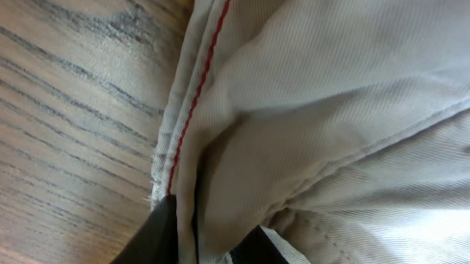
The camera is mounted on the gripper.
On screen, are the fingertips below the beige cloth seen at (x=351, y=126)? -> Yes
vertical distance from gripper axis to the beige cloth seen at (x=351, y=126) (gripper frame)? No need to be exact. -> Up 3 cm
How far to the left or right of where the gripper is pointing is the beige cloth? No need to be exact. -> Right 4 cm
